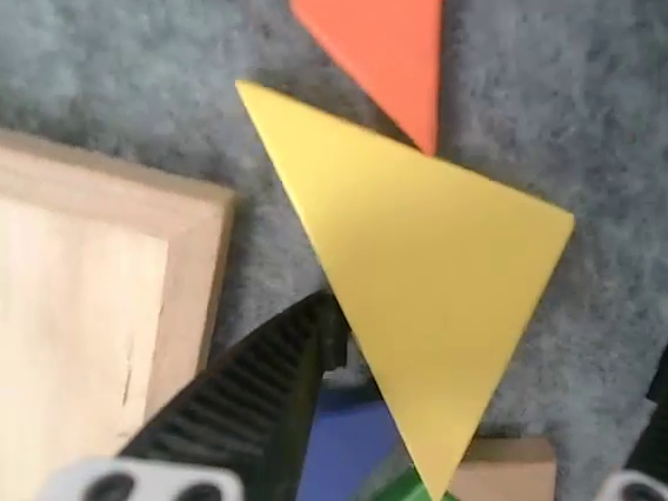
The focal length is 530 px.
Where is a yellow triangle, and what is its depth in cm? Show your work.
Position in the image: (438, 256)
Edges: (335, 292), (533, 198)
Size in pixels = sqrt((533 - 335)**2 + (292 - 198)**2) = 219 px
Real size ~ 4.3 cm
Depth = focal length * real size / size in pixels = 530 * 4.3 / 219 = 10.4 cm
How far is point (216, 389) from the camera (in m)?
0.091
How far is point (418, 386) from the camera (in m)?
0.113
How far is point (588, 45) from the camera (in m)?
0.103
